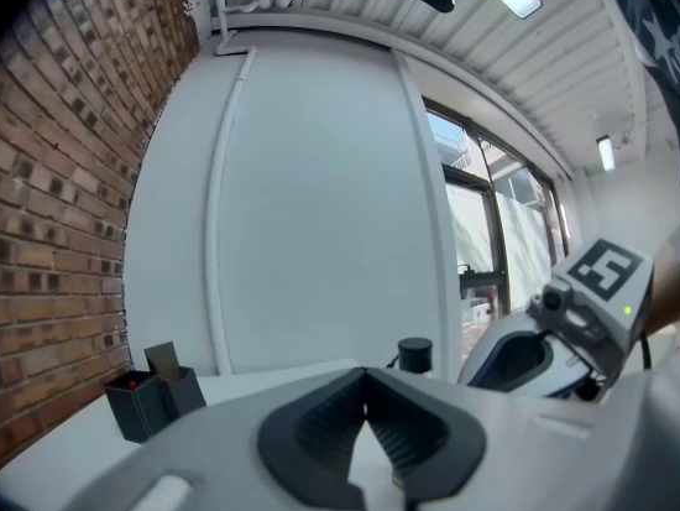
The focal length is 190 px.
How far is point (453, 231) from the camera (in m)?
0.770
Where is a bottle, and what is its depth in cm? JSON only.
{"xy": [416, 355], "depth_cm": 15.1}
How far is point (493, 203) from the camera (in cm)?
130.3
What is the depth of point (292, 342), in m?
0.575
